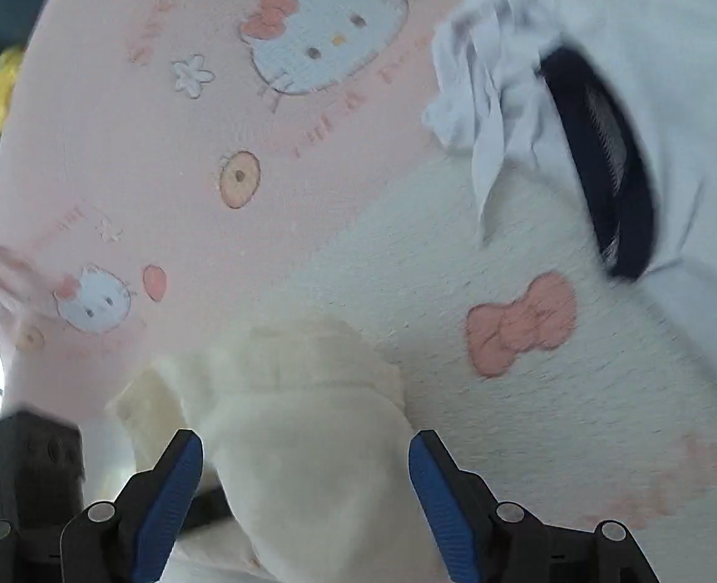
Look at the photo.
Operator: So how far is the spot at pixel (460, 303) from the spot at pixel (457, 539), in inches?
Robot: A straight line from the spot at pixel (460, 303) to the spot at pixel (457, 539) would be 5.1 in long.
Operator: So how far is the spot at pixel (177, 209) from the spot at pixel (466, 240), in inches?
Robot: A straight line from the spot at pixel (177, 209) to the spot at pixel (466, 240) would be 14.7 in long.
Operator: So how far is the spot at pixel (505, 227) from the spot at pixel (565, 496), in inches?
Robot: A straight line from the spot at pixel (505, 227) to the spot at pixel (565, 496) would be 4.8 in long.
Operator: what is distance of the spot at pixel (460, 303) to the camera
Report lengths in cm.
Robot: In camera coordinates, the spot at pixel (460, 303) has a depth of 18.3 cm.
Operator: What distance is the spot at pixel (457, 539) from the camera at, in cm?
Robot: The spot at pixel (457, 539) lies at roughly 6.6 cm from the camera.
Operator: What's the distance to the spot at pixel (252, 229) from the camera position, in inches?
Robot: Along the camera's viewing axis, the spot at pixel (252, 229) is 14.2 in out.
